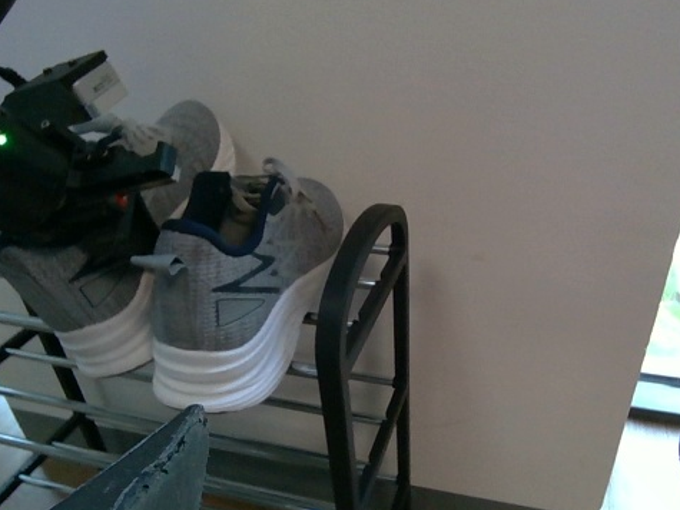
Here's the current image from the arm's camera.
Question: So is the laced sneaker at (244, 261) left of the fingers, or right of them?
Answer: Left.

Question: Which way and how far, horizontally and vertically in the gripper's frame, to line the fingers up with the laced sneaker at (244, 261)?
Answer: Left by 3.5 in, down by 2.4 in.

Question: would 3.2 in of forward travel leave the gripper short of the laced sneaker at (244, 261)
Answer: Yes.

